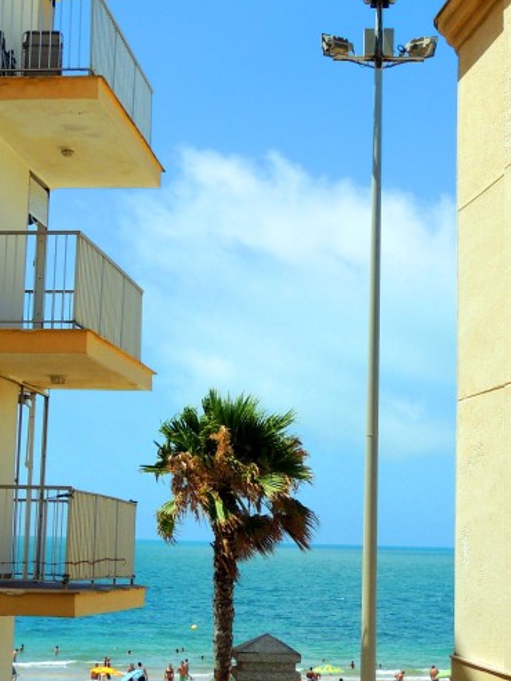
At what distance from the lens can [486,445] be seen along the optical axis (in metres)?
18.5

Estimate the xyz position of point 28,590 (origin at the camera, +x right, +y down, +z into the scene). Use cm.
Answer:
(-253, 278, 1637)

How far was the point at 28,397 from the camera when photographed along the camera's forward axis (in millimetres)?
20506

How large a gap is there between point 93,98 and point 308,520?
1129 centimetres

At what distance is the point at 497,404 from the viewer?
18144 mm

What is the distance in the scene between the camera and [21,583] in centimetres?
1679

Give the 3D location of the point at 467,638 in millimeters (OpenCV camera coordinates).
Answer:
(2702, 3799, 18772)

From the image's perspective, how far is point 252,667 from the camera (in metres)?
10.7

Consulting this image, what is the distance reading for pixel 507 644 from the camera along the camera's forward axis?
17265 millimetres

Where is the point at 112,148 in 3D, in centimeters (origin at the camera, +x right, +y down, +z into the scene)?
(-194, -261, 1976)

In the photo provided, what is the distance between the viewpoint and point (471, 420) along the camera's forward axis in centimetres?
1920

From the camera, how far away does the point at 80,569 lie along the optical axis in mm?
17401

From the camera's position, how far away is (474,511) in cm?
1877

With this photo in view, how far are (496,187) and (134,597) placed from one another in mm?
7069
